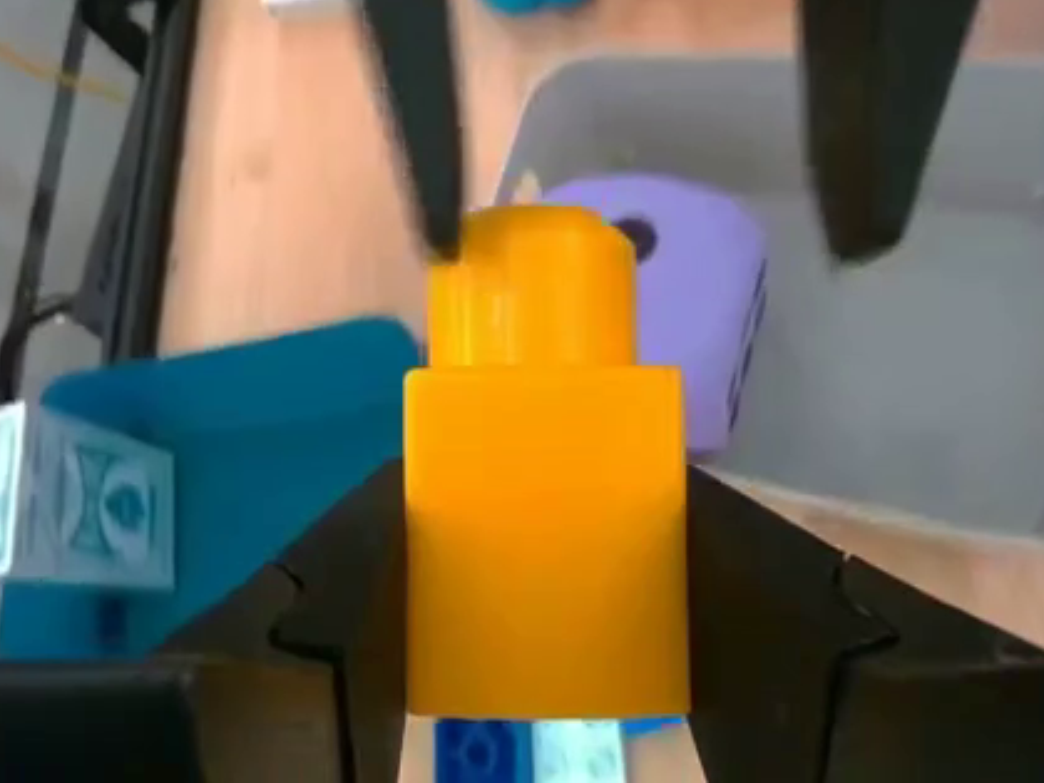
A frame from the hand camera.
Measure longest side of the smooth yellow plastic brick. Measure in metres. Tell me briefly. Around 0.056 m long.
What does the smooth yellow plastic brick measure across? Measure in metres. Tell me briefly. Just about 0.031 m.
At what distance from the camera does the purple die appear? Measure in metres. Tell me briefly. 0.242 m from the camera.
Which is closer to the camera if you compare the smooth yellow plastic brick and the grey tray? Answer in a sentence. It looks like the smooth yellow plastic brick is nearer.
